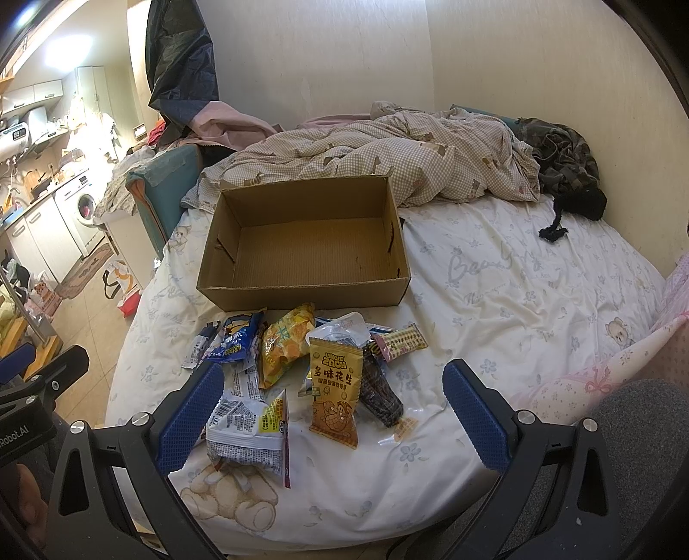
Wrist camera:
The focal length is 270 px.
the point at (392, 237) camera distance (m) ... 0.39
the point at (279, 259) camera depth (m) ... 0.45
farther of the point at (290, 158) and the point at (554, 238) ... point at (290, 158)
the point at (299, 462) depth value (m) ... 0.23
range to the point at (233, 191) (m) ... 0.40
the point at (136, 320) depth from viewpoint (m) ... 0.41
